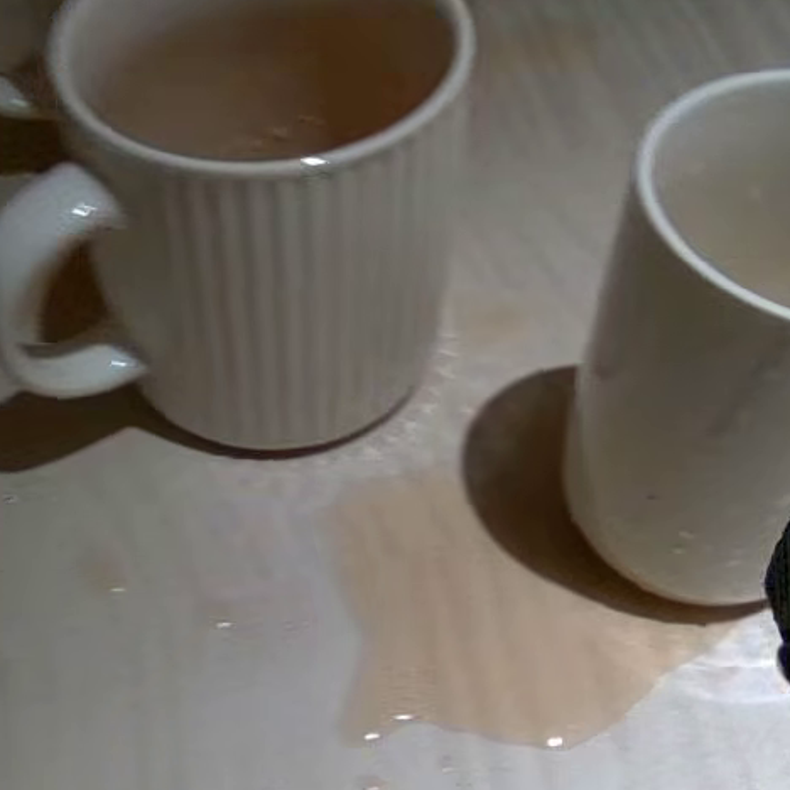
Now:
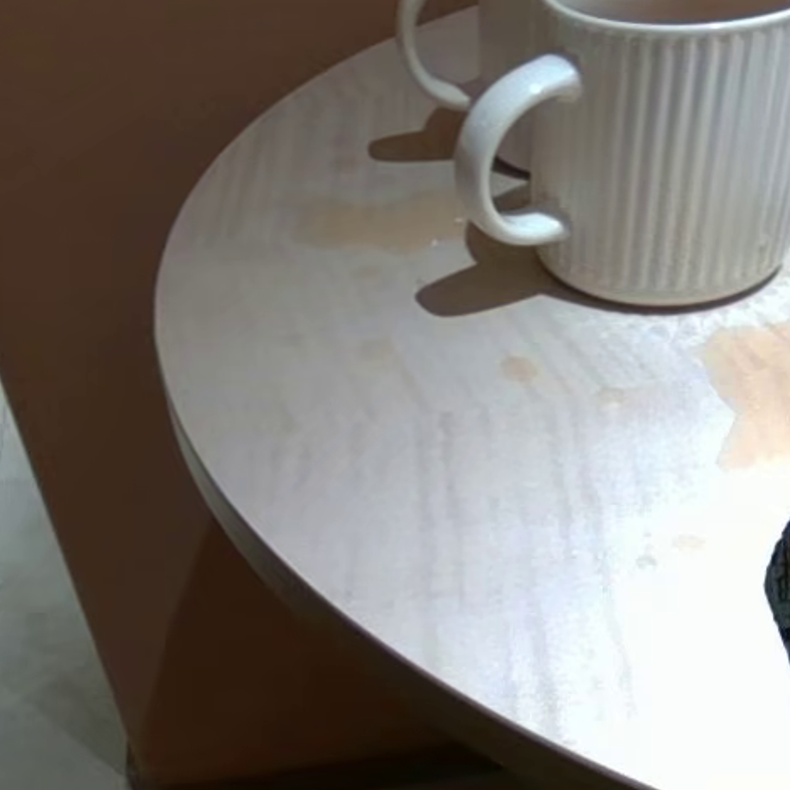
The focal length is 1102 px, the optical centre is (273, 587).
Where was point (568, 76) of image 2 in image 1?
[105, 208]
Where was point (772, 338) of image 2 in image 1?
[411, 498]
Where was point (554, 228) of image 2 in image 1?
[124, 369]
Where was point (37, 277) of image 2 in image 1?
out of view
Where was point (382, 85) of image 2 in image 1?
out of view
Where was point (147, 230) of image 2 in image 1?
out of view
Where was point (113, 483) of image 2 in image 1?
out of view
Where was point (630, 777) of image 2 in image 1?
out of view
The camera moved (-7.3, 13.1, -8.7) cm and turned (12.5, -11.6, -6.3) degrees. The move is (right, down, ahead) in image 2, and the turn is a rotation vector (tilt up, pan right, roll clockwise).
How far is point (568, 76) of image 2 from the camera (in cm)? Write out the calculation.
Match in image 1: (105, 208)
Lens distortion: small
Corrected for the turn = (105, 208) rotated by (-12.5, 11.6, 6.3) degrees = (360, 461)
Shift in y = 461 - 76 = 385 px
Pixels from centre = 461 - 587 = -126 px
Depth = (focal length × move down - pixels from centre × move ahead) / shift = (1102 × 13.1 - (-126) × (-8.7)) / 385 = (14436.2 - 1096.2) / 385 = 13340 / 385 = 34.6 cm
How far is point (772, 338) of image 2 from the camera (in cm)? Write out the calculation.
Match in image 1: (411, 498)
Lens distortion: small
Corrected for the turn = (411, 498) rotated by (-12.5, 11.6, 6.3) degrees = (645, 771)
Shift in y = 771 - 338 = 433 px
Pixels from centre = 771 - 587 = 184 px
Depth = (focal length × move down - pixels from centre × move ahead) / shift = (1102 × 13.1 - 184 × (-8.7)) / 433 = (14436.2 - (-1600.8)) / 433 = 16037 / 433 = 37.0 cm
